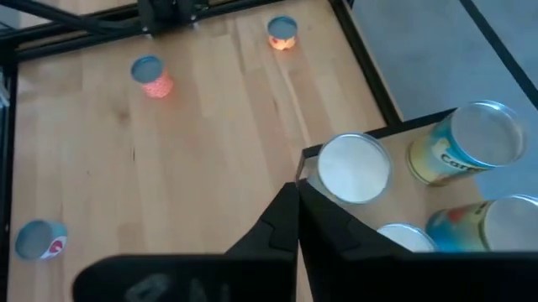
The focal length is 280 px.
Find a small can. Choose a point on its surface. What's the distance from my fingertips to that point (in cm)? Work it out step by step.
Where the fingertips would meet: pixel (294, 197), depth ≈ 10.9 cm
Small can: pixel (282, 24), depth ≈ 57.4 cm
Forward = object depth − fingertip depth = 57.4 − 10.9 = 46.5 cm
Right of the fingertips ≈ 2.0 cm
Down from the fingertips ≈ -28.3 cm
Total distance = √(forward² + right² + down²) = √(46.5² + 2.0² + (-28.3)²) = 54.5 cm
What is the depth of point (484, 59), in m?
1.531
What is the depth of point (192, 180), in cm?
50.1
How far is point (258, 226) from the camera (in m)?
0.069
